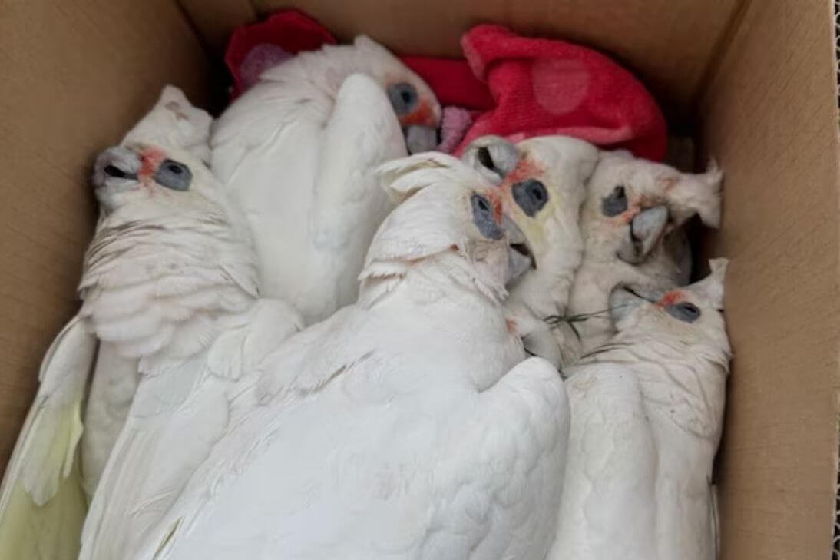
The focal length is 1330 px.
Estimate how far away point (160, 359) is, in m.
0.634
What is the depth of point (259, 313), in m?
0.658
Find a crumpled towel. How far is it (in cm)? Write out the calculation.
Pixel: (493, 84)
Endpoints: (231, 41), (661, 114)
Size in the image = √((661 − 231)² + (114 − 41)²) = 436 px
Physical size ≈ 25.0 cm
Distance = focal length × physical size / size in the image = 1330 × 25.0 / 436 = 76.3 cm
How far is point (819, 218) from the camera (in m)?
0.562
